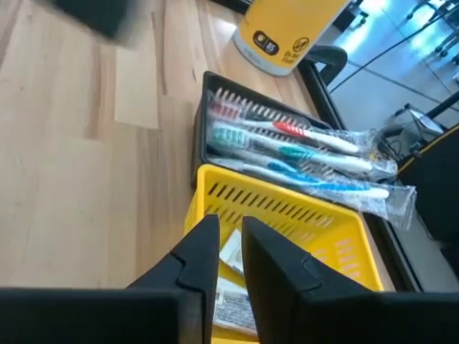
* **the toothbrush seen at 231,137 depth:** 27.6 centimetres.
* **L/R of the yellow basket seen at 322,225 w.r.t. gripper:** Right.
* **forward distance from the gripper tips along the gripper's pointing direction to the yellow basket:** 14.3 centimetres.
